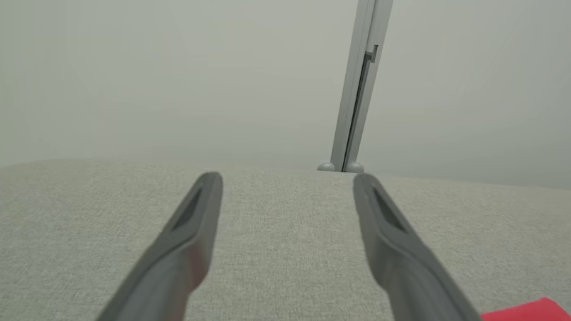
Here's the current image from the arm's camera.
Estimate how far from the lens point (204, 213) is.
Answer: 0.085 metres
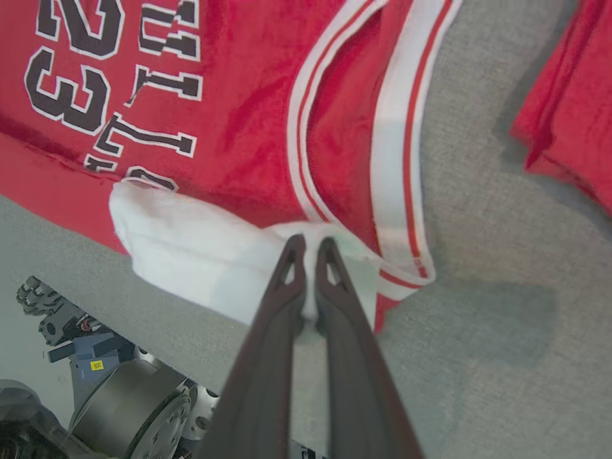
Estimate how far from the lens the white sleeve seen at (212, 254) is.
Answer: 0.147 metres
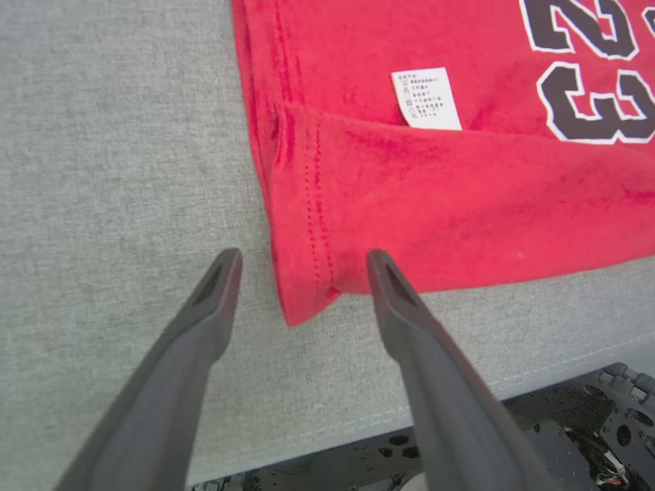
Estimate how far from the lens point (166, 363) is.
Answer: 0.067 metres
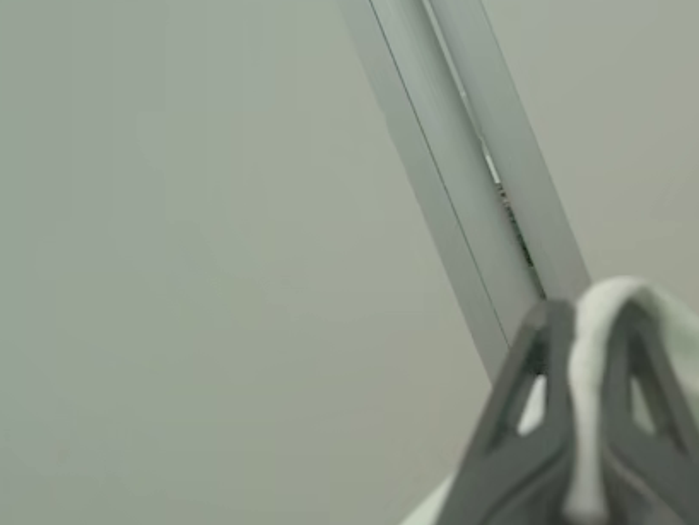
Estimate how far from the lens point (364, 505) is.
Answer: 0.508 metres
